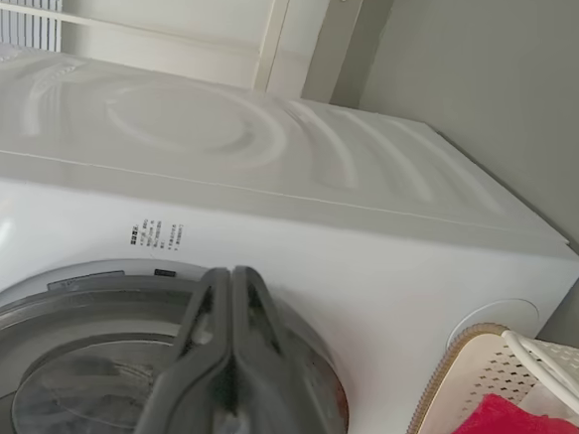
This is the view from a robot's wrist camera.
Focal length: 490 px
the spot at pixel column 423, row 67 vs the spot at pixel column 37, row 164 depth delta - 24.3 inches
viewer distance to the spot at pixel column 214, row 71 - 57.5 inches
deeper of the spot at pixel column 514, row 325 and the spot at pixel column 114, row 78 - the spot at pixel column 114, row 78
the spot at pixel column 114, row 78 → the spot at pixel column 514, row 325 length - 26.8 inches
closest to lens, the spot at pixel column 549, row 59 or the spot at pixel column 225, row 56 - the spot at pixel column 549, row 59
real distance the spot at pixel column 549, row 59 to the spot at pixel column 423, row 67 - 14.1 inches
